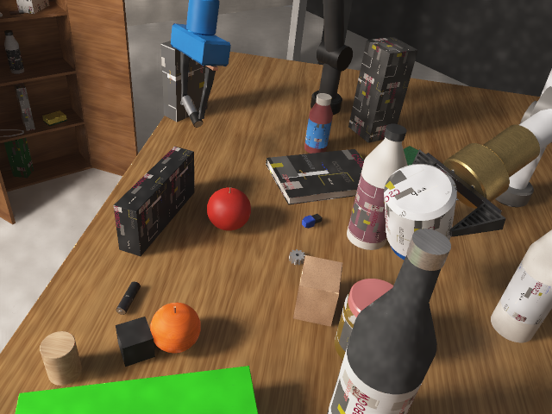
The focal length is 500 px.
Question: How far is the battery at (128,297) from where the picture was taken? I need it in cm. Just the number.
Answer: 67.6

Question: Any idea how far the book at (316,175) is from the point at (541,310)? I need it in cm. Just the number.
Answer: 44.9

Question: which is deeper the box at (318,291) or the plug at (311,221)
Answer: plug

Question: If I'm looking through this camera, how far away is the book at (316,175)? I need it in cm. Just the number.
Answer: 95.3

